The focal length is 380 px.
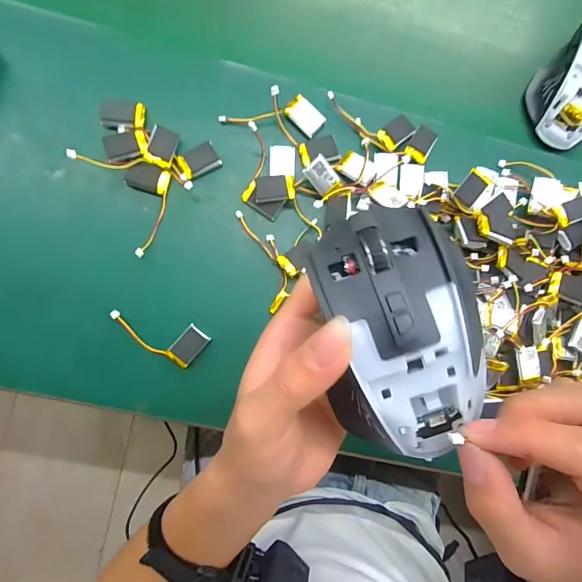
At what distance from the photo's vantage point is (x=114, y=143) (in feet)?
1.095

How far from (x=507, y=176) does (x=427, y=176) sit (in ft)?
0.222

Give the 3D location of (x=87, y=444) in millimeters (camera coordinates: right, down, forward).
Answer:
(-547, 422, 1072)

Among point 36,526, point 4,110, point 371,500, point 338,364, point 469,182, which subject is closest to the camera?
point 338,364

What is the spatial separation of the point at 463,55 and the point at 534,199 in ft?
0.521

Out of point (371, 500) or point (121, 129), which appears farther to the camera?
point (371, 500)

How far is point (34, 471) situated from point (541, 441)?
1270 millimetres

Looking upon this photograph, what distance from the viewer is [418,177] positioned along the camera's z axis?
13.01 inches

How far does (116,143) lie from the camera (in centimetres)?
33.4

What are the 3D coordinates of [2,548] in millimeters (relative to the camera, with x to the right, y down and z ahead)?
(-755, 685, 1039)

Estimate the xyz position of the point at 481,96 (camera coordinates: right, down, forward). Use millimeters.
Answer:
(187, -187, 373)

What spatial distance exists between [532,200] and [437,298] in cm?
24.2

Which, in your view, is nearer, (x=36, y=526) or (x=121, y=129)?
(x=121, y=129)

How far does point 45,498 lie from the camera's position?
1.038 m

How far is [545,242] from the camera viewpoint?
1.049 feet

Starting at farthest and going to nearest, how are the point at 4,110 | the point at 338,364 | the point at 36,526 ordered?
the point at 36,526, the point at 4,110, the point at 338,364

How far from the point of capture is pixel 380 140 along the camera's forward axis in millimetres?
331

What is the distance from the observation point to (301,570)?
24.6cm

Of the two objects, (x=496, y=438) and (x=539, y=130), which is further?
(x=539, y=130)

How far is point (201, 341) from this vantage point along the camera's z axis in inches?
12.44

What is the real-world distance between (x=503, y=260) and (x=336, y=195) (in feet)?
0.482

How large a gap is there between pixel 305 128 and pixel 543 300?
244 millimetres

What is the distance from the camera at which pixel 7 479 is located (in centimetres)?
105.4
